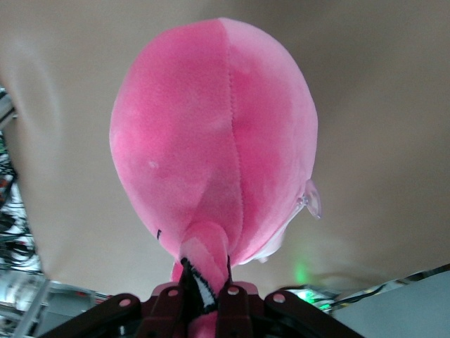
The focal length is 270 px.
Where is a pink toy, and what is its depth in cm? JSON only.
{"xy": [213, 136], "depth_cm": 14.6}
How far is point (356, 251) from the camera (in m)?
0.791
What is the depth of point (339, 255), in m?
0.825
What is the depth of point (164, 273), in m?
1.109
